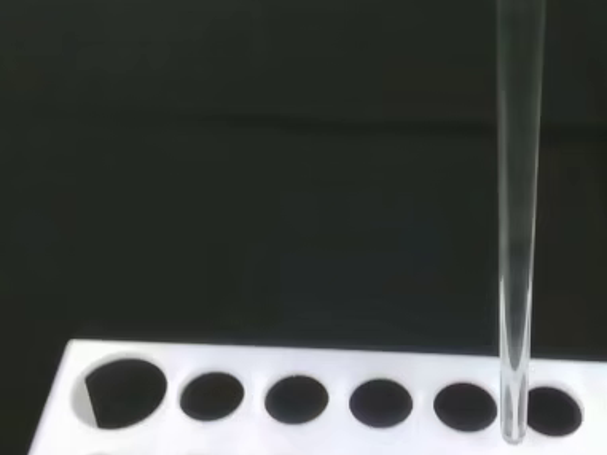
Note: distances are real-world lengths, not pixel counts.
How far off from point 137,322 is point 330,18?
28.1 cm

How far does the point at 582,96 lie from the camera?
58.8 cm

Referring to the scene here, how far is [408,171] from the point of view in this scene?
544 mm

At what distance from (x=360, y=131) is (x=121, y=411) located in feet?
0.881

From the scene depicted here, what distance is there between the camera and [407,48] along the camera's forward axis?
0.630 metres

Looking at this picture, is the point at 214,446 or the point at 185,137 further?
the point at 185,137

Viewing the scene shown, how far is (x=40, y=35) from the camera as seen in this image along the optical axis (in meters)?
0.651

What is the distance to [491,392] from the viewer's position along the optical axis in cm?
33.2

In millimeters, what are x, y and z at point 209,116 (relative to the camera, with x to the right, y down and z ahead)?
(-56, -66, 585)

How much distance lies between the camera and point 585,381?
0.333 meters

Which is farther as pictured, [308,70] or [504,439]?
[308,70]

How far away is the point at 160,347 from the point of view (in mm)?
351

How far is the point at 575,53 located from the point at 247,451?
405mm

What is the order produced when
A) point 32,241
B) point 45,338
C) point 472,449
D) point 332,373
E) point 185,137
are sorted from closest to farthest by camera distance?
point 472,449 < point 332,373 < point 45,338 < point 32,241 < point 185,137

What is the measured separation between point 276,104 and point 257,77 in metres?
0.031

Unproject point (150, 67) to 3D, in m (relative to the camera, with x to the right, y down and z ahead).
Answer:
(-0.096, -0.102, 0.623)

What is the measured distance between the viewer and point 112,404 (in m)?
0.353
